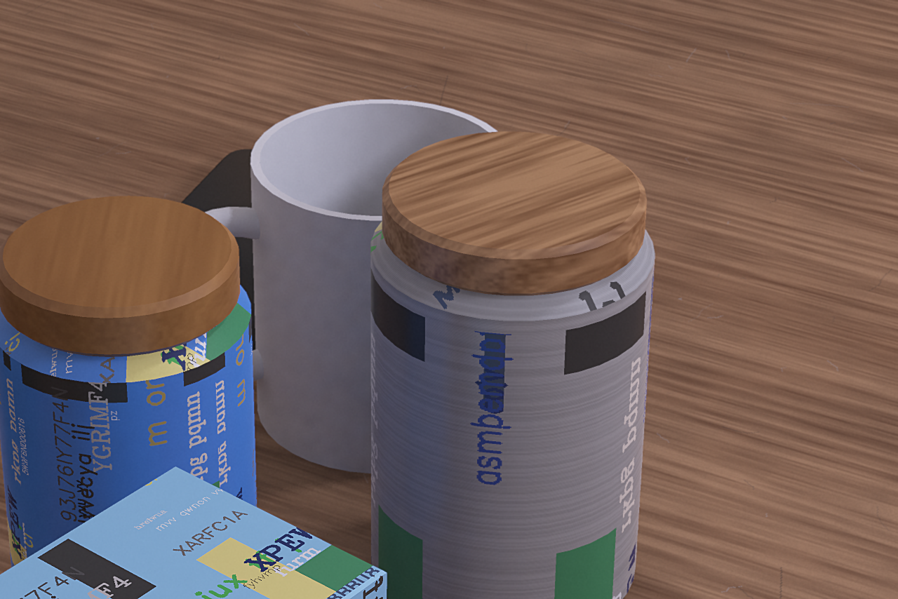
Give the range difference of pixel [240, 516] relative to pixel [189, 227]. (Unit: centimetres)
-10.7cm
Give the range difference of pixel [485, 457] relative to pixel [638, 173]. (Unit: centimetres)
-31.0cm
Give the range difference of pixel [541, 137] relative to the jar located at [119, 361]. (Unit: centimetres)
10.5cm
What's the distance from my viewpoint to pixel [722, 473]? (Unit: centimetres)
87.5cm
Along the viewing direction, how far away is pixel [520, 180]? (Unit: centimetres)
75.8cm
